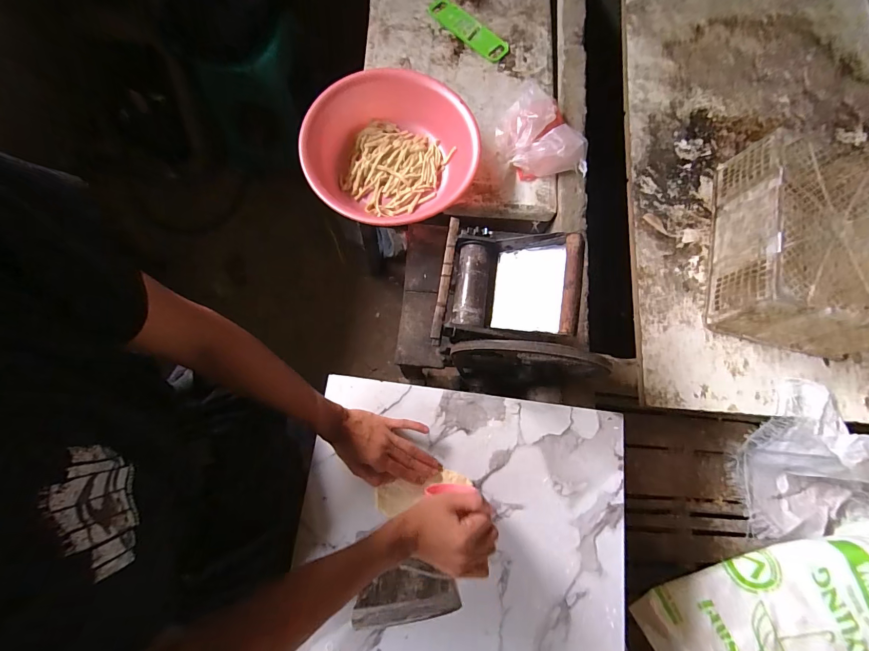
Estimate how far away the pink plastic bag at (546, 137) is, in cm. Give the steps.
Edge pixels: (519, 92), (585, 172)
Real size: about 27.5 cm
Apparent size = sqrt((585 - 519)^2 + (172 - 92)^2) = 104 px
Focal length: about 380 px
Depth = focal length * real size / apparent size = 380 * 27.5 / 104 = 100.5 cm
